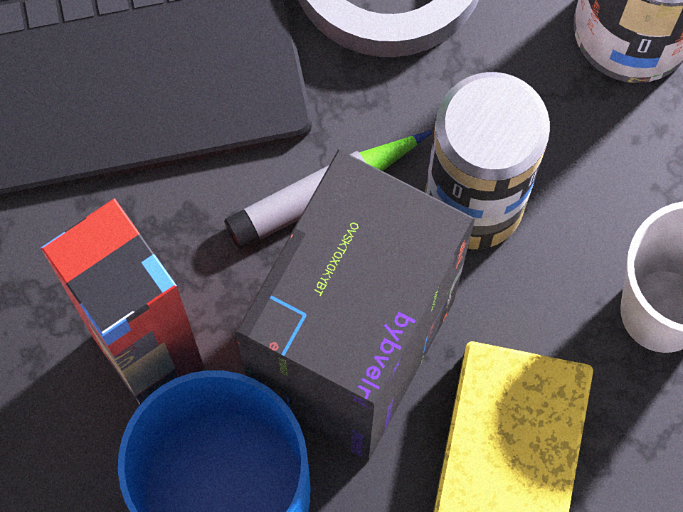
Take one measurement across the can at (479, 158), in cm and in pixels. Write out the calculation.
Actual size ≈ 5.3 cm
Edge pixels: (433, 142), (535, 177)
Size in pixels = sqrt((535 - 433)^2 + (177 - 142)^2) = 108 px
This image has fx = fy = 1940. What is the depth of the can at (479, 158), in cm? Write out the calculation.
Depth = focal length * actual size / size in pixels = 1940 * 5.3 / 108 = 95.2 cm
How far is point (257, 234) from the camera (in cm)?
101.2
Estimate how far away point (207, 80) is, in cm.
103.5
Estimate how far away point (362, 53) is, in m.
1.052
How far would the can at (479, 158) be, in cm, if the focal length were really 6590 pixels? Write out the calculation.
Depth = focal length * actual size / size in pixels = 6590 * 5.3 / 108 = 323.4 cm
